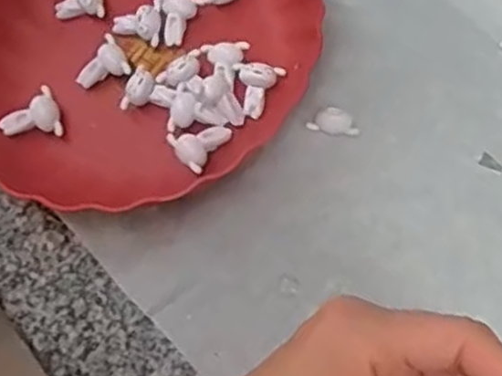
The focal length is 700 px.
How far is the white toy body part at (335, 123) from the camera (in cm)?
45.7
